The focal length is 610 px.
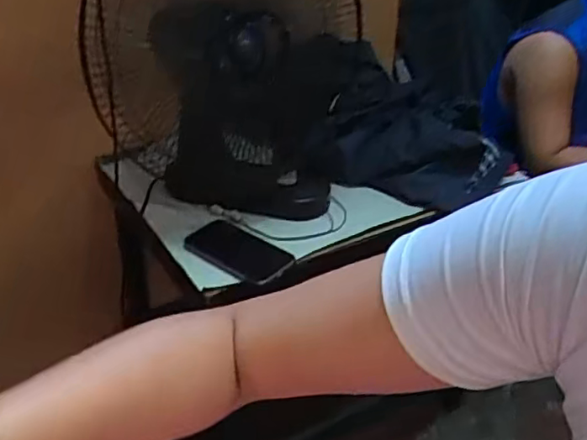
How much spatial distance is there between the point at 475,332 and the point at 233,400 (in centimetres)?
16.5

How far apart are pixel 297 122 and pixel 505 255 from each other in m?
0.77

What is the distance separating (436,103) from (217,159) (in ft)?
1.54

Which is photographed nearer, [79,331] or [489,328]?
[489,328]

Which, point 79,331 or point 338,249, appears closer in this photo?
point 338,249

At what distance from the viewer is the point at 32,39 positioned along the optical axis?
81.3cm

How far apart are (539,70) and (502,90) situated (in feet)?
0.28

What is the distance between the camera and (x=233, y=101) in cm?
86.7

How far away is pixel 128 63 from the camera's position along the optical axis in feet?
2.49

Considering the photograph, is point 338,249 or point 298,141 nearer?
point 338,249

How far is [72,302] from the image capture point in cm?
109.7

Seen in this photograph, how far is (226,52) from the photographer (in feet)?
2.61

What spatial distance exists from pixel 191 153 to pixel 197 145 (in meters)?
0.02

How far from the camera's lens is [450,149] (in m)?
1.01

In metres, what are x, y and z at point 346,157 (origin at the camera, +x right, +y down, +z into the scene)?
(0.088, -0.105, 1.025)

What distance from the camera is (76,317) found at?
1.12 m

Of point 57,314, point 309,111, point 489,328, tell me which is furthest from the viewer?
point 57,314

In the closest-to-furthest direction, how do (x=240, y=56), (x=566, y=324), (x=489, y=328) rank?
(x=566, y=324)
(x=489, y=328)
(x=240, y=56)

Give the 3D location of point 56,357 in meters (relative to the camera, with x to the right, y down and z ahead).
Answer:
(-0.433, 0.251, 1.117)

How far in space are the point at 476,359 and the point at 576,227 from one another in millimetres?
76

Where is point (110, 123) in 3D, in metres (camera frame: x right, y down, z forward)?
(-0.225, -0.119, 0.752)

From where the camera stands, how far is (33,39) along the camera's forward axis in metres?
0.81

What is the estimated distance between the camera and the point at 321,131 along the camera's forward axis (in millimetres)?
1049
